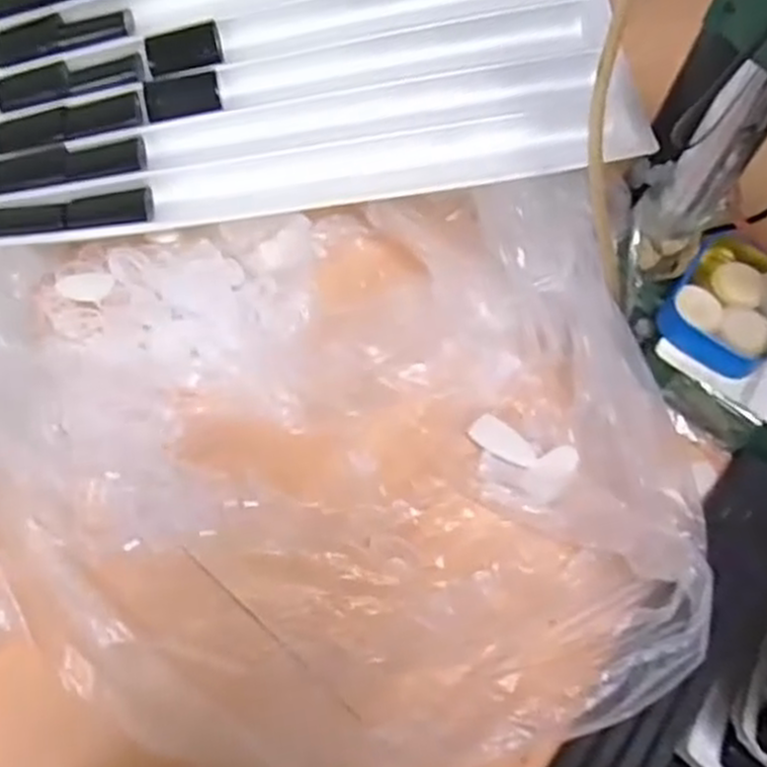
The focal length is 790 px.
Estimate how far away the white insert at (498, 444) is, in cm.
48.9
